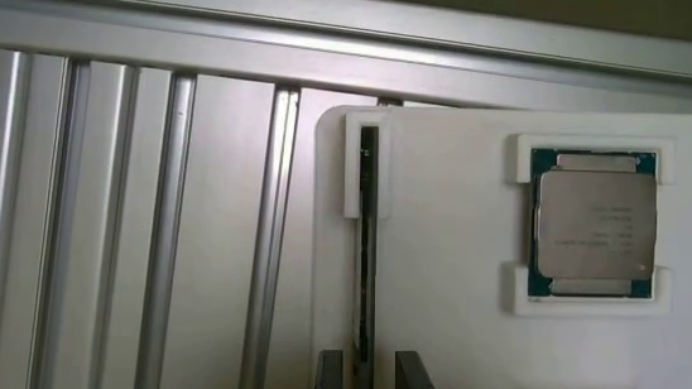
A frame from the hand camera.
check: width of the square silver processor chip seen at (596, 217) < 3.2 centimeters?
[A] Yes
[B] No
B
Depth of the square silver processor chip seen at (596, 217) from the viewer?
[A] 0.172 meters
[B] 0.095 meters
A
